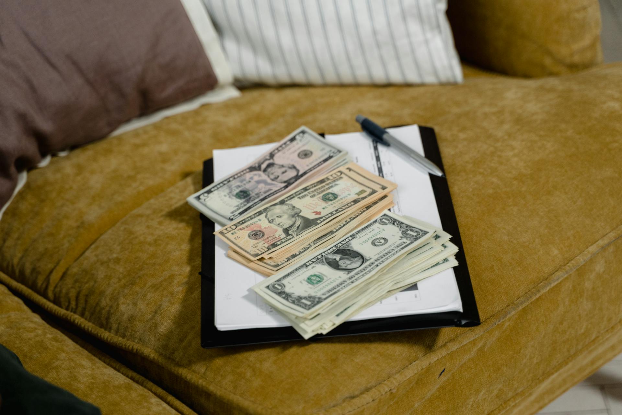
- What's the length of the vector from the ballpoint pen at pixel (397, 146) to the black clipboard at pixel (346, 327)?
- It comes to 242 millimeters.
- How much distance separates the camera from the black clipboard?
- I'd estimate 732 millimeters.
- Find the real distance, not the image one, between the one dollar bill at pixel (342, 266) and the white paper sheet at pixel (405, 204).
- Approximately 118 millimeters.
